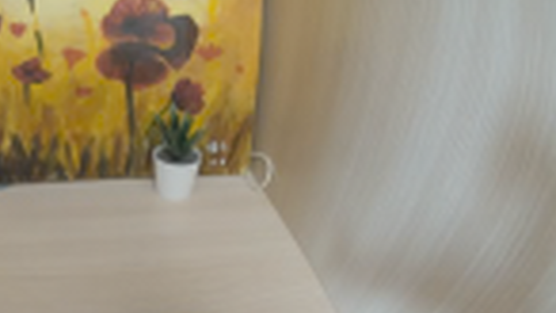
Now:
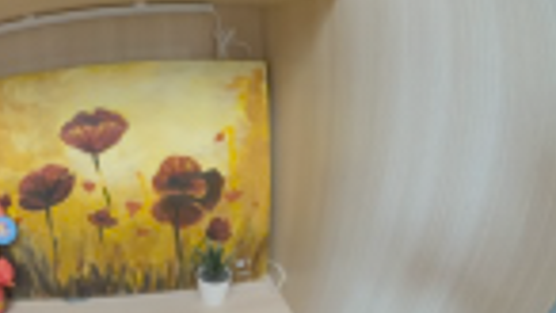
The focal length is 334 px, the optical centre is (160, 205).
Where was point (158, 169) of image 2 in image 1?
[110, 9]
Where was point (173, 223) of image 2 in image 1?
[125, 80]
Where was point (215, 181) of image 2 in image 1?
[186, 30]
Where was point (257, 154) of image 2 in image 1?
[245, 6]
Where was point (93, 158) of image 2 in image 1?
out of view
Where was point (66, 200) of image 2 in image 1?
out of view
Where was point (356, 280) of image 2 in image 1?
[396, 163]
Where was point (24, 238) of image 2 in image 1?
out of view
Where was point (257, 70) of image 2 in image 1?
out of view
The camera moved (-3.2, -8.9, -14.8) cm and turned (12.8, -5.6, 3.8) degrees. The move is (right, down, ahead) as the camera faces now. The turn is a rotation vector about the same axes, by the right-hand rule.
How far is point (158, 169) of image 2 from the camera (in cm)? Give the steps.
Match in image 1: (110, 9)
Lens distortion: too large to triangulate
Estimated depth ~ 54.0 cm
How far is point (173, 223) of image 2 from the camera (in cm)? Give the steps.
Match in image 1: (125, 80)
Lens distortion: too large to triangulate
Estimated depth ~ 56.3 cm
